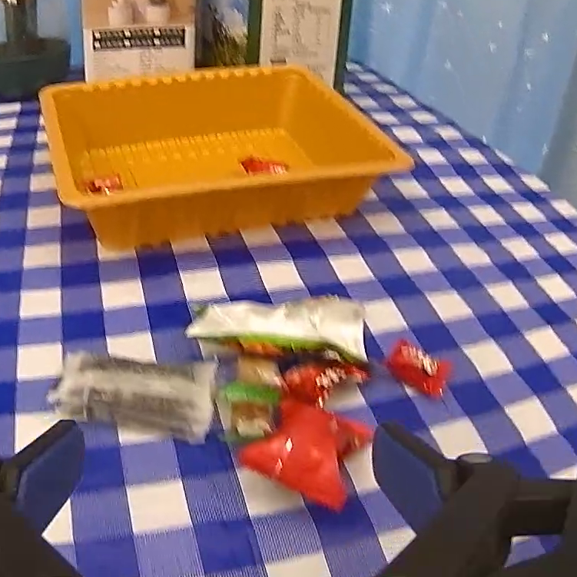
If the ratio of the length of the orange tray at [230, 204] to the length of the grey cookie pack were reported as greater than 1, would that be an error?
No.

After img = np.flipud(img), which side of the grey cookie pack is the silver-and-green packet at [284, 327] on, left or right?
Right.

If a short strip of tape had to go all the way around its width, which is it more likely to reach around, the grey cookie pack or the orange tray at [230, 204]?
The grey cookie pack.

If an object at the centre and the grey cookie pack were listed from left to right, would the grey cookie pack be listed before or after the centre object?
Before.

